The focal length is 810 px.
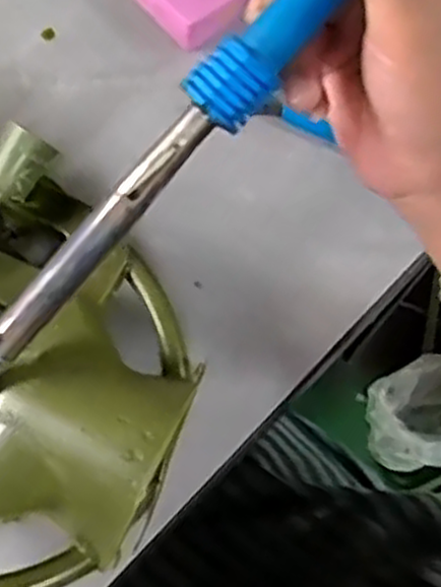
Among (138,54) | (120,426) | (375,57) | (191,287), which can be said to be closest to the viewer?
(375,57)

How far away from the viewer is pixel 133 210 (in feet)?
0.927

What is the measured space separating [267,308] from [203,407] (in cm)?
5.9

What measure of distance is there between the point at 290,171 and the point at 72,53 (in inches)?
5.72

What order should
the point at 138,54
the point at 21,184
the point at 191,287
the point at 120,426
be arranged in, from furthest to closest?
the point at 138,54
the point at 191,287
the point at 21,184
the point at 120,426

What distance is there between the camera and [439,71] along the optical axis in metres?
0.265

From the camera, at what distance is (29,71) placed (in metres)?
0.445

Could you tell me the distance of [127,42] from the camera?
0.455 m

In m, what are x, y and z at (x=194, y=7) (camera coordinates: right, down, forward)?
(-0.014, -0.158, 0.435)

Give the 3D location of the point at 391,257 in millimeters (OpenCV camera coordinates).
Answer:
(84, -18, 406)

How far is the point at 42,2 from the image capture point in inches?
18.28

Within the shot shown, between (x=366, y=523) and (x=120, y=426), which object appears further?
(x=366, y=523)

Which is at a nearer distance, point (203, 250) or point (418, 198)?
point (418, 198)

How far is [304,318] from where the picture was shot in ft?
1.336

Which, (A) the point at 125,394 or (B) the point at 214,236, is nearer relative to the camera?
(A) the point at 125,394

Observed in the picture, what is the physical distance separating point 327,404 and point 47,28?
32.43 inches

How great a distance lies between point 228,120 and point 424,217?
0.093m

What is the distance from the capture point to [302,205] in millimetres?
418

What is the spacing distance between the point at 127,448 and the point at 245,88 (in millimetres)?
135

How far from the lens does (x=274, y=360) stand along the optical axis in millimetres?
400

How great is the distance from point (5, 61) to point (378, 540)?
0.348 m

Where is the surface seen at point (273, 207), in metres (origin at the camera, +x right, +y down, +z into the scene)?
(0.028, -0.045, 0.420)

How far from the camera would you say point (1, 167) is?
12.94 inches
